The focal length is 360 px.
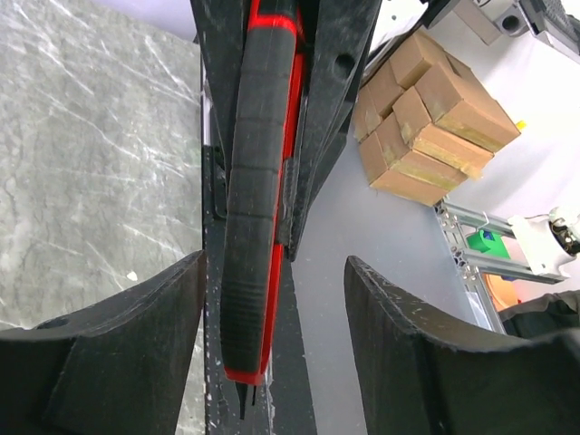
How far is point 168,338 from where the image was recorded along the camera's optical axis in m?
0.103

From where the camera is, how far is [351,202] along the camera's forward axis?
1.985 feet

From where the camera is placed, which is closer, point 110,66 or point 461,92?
point 110,66

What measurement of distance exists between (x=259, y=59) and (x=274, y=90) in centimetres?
1.1

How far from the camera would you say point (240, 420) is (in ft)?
1.104

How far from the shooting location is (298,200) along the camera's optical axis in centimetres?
14.0

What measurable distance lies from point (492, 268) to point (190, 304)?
77.2 cm

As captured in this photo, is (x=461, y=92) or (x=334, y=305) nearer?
(x=334, y=305)

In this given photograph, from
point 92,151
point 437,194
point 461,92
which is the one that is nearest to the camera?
point 92,151

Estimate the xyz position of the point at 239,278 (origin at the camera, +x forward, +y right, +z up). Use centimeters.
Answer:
(12.2, -1.7, -2.0)

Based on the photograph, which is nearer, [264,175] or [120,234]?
[264,175]

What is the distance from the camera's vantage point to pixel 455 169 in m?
0.646

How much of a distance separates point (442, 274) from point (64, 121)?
2.065ft

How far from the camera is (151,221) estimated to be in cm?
39.5

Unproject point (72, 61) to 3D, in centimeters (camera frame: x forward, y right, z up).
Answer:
(44.6, -27.5, 20.2)

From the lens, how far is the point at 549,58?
855 millimetres

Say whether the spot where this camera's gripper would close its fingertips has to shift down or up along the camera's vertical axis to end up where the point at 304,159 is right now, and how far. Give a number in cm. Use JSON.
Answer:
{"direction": "up", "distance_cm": 4.1}

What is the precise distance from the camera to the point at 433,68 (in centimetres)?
57.1

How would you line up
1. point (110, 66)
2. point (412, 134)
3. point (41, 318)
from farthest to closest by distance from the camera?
1. point (412, 134)
2. point (110, 66)
3. point (41, 318)

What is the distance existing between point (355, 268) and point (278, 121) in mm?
57

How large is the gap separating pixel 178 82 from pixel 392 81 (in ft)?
1.224

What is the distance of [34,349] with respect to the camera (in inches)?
1.96

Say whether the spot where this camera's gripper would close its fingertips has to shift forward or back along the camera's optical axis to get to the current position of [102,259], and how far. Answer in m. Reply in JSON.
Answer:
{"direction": "forward", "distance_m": 0.196}

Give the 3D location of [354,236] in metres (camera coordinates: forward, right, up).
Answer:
(0.564, 0.105, -0.027)

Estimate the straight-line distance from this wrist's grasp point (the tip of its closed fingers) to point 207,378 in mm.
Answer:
247

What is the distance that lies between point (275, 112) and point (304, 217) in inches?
1.85

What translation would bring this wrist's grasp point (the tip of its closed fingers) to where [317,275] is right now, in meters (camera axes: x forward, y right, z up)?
(0.333, 0.045, -0.057)
